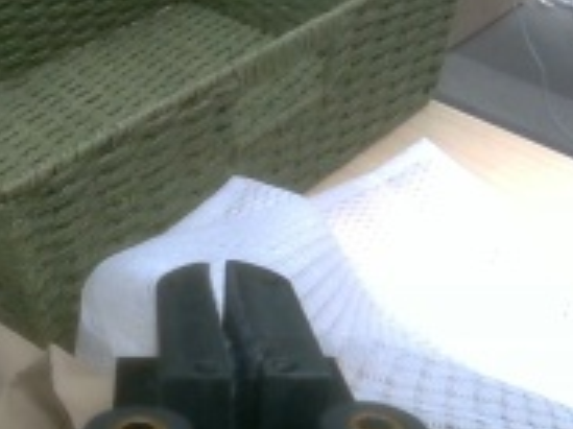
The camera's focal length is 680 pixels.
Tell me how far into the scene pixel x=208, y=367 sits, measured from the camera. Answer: I'd estimate 79 mm.
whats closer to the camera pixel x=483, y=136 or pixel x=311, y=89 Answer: Pixel x=311, y=89 is closer.
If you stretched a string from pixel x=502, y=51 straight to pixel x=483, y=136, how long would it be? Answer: 1491 mm or so.
